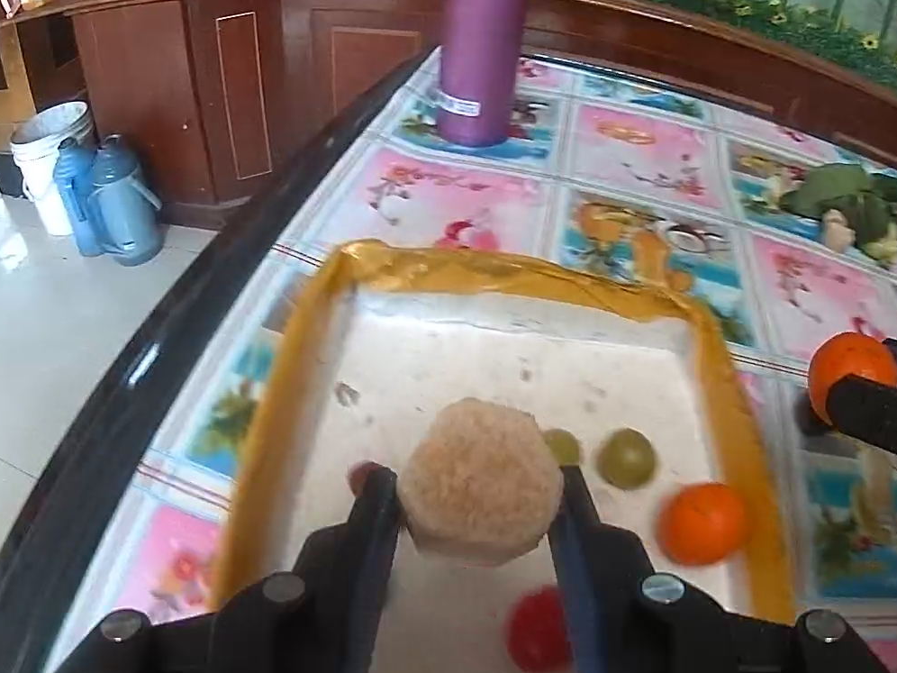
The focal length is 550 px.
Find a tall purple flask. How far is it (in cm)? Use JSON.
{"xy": [485, 7], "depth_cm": 34.2}
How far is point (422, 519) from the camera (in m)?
0.10
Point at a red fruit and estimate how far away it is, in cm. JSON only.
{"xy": [539, 630], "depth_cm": 16.0}
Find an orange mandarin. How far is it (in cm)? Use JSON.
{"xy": [850, 377], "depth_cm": 13.8}
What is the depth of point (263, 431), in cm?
17.5
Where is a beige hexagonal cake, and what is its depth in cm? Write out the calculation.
Pixel: (482, 492)
Edge pixels: (405, 467), (561, 498)
Span in the image = √((561 − 405)² + (498 − 467)²) = 159 px
True span ≈ 3.0 cm
Depth = focal length × true span ÷ span in the image = 550 × 3.0 ÷ 159 = 10.4 cm
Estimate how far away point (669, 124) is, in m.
0.47
